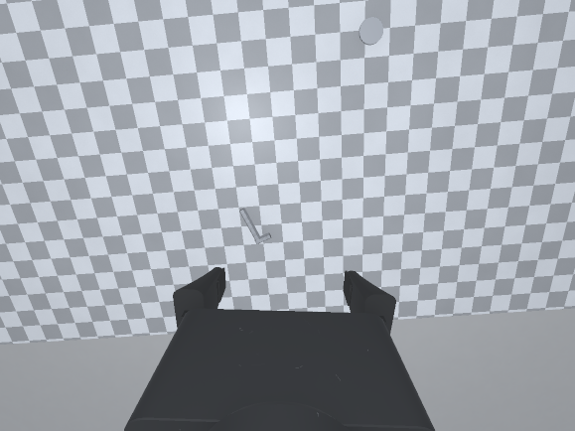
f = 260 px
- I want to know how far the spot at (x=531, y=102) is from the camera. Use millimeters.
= 219
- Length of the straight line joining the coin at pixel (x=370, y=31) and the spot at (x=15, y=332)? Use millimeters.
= 464
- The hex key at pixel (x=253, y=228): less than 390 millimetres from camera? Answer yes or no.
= Yes.
